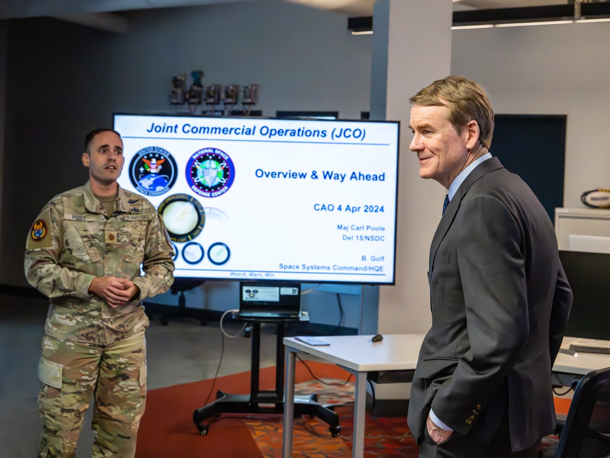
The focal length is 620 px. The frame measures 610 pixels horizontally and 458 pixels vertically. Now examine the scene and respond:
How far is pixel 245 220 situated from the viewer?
3572 millimetres

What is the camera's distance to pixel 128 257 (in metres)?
2.63

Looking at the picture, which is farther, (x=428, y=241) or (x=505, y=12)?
(x=505, y=12)

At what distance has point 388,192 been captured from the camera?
11.9 ft

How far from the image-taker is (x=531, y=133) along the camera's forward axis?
602cm

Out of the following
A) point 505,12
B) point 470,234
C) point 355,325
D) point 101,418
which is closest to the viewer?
point 470,234

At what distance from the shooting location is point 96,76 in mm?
7676

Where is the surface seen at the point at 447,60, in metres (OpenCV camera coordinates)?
(0.89, -1.05, 3.87)

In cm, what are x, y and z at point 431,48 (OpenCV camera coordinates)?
(78, -111, 384)

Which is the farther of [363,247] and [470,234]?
[363,247]

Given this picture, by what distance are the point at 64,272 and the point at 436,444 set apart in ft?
5.60

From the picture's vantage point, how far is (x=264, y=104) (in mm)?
6801

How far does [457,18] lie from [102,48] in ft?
14.6

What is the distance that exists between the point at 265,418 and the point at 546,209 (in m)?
3.64

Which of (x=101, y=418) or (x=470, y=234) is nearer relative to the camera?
(x=470, y=234)

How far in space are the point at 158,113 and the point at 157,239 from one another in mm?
1044

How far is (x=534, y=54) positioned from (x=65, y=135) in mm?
5606

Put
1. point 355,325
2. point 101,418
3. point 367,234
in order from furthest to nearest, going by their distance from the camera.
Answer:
1. point 355,325
2. point 367,234
3. point 101,418

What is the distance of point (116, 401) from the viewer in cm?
253

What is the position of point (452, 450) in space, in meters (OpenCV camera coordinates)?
(0.31, 0.46, 1.30)

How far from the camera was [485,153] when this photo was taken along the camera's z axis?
137 centimetres

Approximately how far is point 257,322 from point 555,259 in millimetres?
2418

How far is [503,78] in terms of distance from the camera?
606cm
